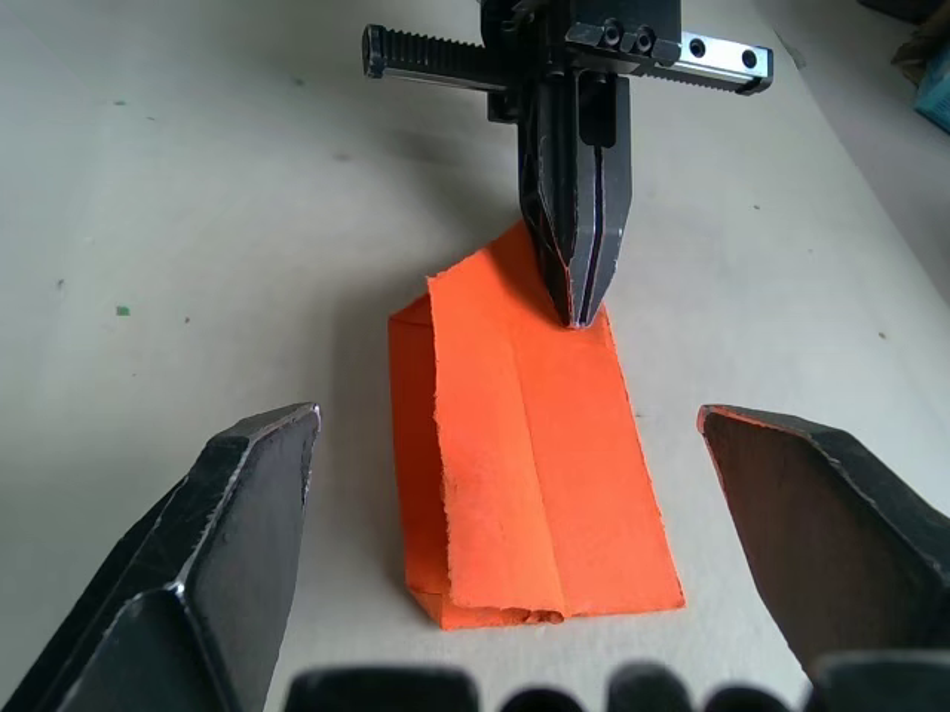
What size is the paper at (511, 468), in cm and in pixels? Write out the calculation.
Real span ≈ 9.5 cm
Edge pixels: (457, 266), (553, 621)
Span in the image = sqrt((553 - 457)^2 + (621 - 266)^2) = 368 px
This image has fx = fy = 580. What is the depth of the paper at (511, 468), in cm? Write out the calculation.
Depth = focal length * real span / span in the image = 580 * 9.5 / 368 = 15.0 cm
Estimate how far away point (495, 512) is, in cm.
13.1
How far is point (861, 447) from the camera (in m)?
0.074
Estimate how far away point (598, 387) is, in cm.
16.8
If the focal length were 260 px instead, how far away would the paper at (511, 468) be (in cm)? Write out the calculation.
Depth = focal length * real span / span in the image = 260 * 9.5 / 368 = 6.7 cm
